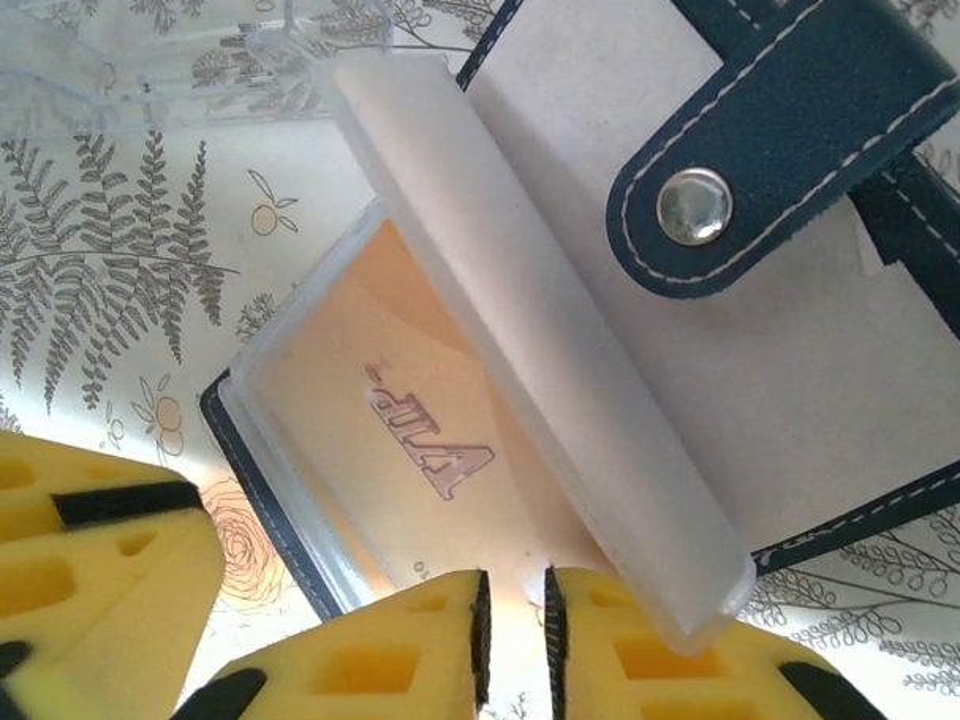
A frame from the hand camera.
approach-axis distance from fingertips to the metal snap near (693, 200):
0.4 inches
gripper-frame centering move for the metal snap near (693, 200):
Right: 0.9 inches; up: 2.3 inches
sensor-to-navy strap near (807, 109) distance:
2.8 inches
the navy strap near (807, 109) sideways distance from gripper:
Right: 1.3 inches
